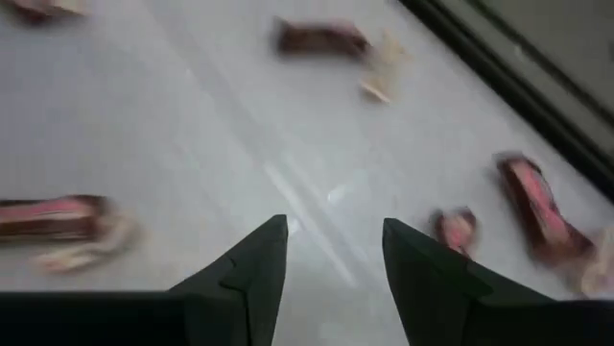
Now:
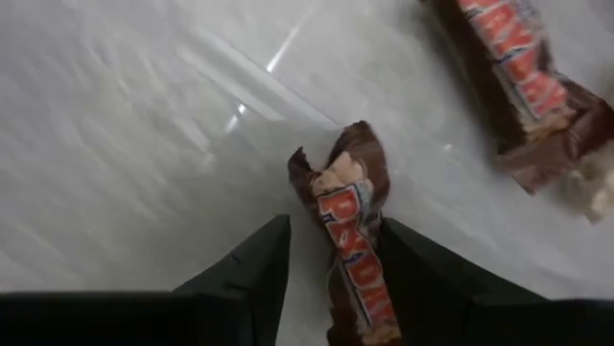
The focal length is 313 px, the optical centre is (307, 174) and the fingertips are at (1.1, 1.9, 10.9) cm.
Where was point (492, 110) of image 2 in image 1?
[528, 222]
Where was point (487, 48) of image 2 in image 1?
[528, 195]
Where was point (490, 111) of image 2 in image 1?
[527, 223]
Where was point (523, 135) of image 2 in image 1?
[543, 239]
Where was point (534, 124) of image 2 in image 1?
[549, 235]
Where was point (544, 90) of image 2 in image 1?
[553, 221]
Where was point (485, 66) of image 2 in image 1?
[527, 203]
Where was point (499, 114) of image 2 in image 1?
[531, 225]
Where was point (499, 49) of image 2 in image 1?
[532, 196]
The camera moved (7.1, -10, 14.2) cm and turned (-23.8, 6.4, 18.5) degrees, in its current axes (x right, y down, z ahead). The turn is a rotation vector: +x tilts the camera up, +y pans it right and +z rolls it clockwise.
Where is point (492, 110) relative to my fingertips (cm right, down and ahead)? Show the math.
In image 1: (528, 222)
Lens distortion: small
With the camera's turn undone = (528, 222) rotated by (23.8, -6.4, -18.5) degrees = (475, 25)
Disparity in y = 25 - 110 = -85 px
Pixels from centre = 25 - 174 = -149 px
Depth = (focal length * move down - pixels from centre * move ahead) / disparity = (313 * (-10) - (-149) * 14.2) / (-85) = (-3130 - (-2115.8)) / (-85) = -1014.2 / (-85) = 11.9 cm
Right of the camera = (x - centre x) * depth / focal length = (492 - 307) * 11.9 / 313 = 7.0 cm
Down from the camera = (y - centre y) * depth / focal length = (110 - 174) * 11.9 / 313 = -2.4 cm
Offset = (right, down, depth) - fingertips = (7.0, -2.4, 11.9) - (1.1, 1.9, 10.9) = (5.9, -4.3, 1.0) cm
Between the fingers? no
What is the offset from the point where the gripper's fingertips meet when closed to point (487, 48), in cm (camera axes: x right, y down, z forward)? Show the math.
In image 1: (528, 195)
Lens distortion: small
With the camera's turn undone = (528, 195) rotated by (23.8, -6.4, -18.5) degrees = (473, -5)
Disparity in y = -5 - 48 = -53 px
Pixels from centre = -5 - 174 = -179 px
Depth = (focal length * move down - pixels from centre * move ahead) / disparity = (313 * (-10) - (-179) * 14.2) / (-53) = (-3130 - (-2541.8)) / (-53) = -588.2 / (-53) = 11.1 cm
Right of the camera = (x - centre x) * depth / focal length = (487 - 307) * 11.1 / 313 = 6.4 cm
Down from the camera = (y - centre y) * depth / focal length = (48 - 174) * 11.1 / 313 = -4.5 cm
Offset = (right, down, depth) - fingertips = (6.4, -4.5, 11.1) - (1.1, 1.9, 10.9) = (5.3, -6.4, 0.2) cm
Between the fingers? no
